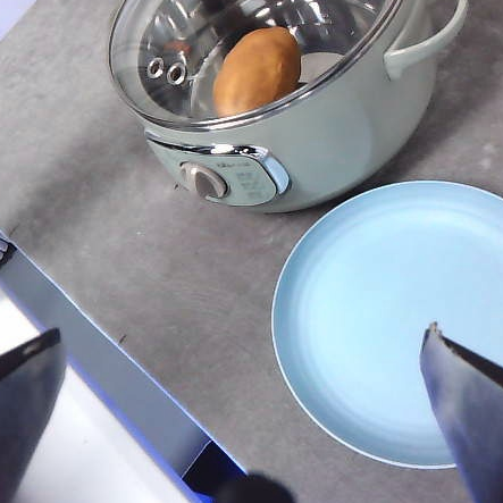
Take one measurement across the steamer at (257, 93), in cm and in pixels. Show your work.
Physical span ≈ 23.8 cm
Opposite edges: (118, 93), (432, 93)
Span in pixels = 432 - 118 = 314 px
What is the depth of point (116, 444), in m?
0.414
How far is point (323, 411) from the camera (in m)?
0.356
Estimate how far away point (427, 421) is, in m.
0.334
